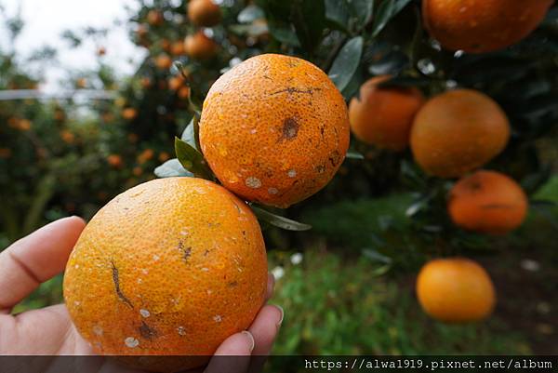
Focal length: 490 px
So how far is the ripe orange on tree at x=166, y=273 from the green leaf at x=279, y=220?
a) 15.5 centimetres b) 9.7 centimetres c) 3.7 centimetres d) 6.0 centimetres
d
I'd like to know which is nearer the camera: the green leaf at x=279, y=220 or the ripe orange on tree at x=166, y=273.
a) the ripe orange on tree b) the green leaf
a
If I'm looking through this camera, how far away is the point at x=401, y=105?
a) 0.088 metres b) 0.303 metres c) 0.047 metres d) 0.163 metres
b
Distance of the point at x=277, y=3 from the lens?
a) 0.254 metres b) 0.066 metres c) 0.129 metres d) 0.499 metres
a
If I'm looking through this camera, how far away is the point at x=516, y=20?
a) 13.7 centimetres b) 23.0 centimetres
b
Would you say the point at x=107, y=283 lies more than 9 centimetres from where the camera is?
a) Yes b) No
a
